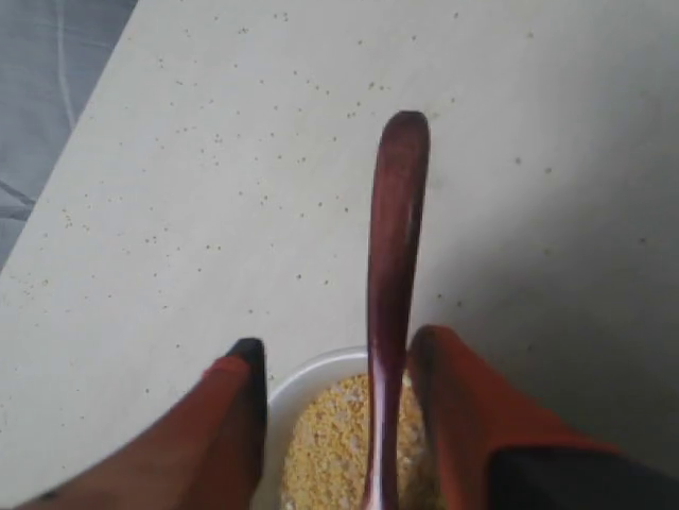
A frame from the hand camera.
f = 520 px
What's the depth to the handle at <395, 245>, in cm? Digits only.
12.7

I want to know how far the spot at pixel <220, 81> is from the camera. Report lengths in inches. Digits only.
10.6

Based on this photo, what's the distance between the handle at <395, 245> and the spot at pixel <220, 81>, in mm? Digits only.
179

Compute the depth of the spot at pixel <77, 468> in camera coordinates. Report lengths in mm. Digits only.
330

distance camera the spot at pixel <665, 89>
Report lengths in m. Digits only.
0.156

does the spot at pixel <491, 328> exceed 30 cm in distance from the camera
no

